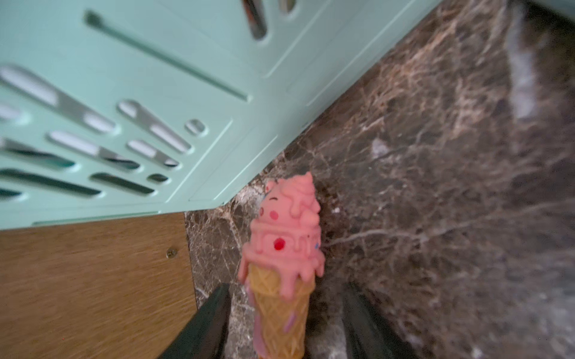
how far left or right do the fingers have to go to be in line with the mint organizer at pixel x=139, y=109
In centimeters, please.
4.3 left
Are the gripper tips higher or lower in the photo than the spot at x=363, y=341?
higher
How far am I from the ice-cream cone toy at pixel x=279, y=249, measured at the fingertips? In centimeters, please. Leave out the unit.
2.8
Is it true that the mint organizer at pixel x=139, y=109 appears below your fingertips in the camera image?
no
